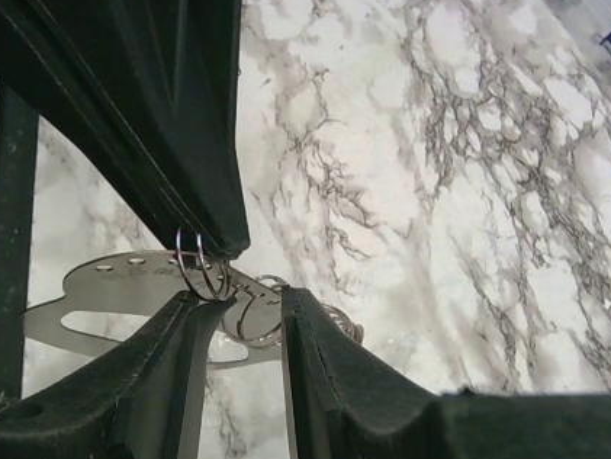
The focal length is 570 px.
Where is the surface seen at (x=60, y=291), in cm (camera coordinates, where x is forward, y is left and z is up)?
(32.3, 14.4, -3.6)

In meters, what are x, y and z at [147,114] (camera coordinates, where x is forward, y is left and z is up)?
(0.119, 0.034, 0.025)

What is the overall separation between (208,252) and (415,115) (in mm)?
364

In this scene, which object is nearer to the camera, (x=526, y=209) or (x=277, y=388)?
(x=277, y=388)

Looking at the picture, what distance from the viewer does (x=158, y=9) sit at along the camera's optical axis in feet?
0.430

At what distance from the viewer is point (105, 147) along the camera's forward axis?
0.124 metres

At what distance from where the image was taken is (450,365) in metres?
0.371

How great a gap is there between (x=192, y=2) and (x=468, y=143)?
0.359 metres

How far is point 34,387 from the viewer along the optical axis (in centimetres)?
29.6

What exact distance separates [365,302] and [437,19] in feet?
1.011

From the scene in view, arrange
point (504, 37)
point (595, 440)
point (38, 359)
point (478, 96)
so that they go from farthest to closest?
point (504, 37)
point (478, 96)
point (38, 359)
point (595, 440)

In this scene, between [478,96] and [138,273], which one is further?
[478,96]

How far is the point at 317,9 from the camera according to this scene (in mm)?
503

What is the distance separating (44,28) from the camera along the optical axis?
0.365 feet

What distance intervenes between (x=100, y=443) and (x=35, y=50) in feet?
0.279

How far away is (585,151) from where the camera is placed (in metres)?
0.507

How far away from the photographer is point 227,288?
0.476 feet

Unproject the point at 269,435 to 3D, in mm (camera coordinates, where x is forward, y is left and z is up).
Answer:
(318, 21, -115)

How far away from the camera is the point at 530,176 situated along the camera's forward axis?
473 mm

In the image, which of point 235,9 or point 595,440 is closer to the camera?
point 595,440

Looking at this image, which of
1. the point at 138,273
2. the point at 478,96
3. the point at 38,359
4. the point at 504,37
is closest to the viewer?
the point at 138,273

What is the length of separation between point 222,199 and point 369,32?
41.1 centimetres

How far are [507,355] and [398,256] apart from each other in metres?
0.096
